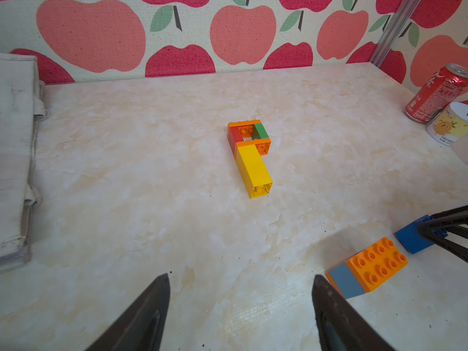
Q1. Would shifting the gripper slightly rightward, as seen by the camera, bring it nearer to the blue plastic lego brick seen at x=347, y=283?
(A) no
(B) yes
A1. B

Q2. In a depth image where larger numbers mean farther from the camera, which would have the larger value, the blue plastic lego brick seen at x=347, y=283 or the green brick seen at x=259, y=133?
(A) the green brick
(B) the blue plastic lego brick
A2. A

Q3. To line the green brick seen at x=259, y=133 up vertically with the blue plastic lego brick seen at x=347, y=283 in the picture, must the green brick seen at x=259, y=133 slide to the right?
(A) no
(B) yes
A3. B

Q4. If a second camera were placed far out along the first camera's view direction, facing back at it, which object would it see as more distant, the green brick seen at x=259, y=133 or the blue plastic lego brick seen at x=347, y=283?
(A) the green brick
(B) the blue plastic lego brick
A4. B

Q5. If a loop walks image rows from top to bottom, which of the blue plastic lego brick seen at x=347, y=283 or the green brick seen at x=259, y=133 does it hit first?
(A) the blue plastic lego brick
(B) the green brick
A5. B

Q6. Were the photo printed and hung upside down on a wall, which of the blue plastic lego brick seen at x=347, y=283 or the green brick seen at x=259, y=133 would be seen nearer the floor?
(A) the blue plastic lego brick
(B) the green brick
A6. B

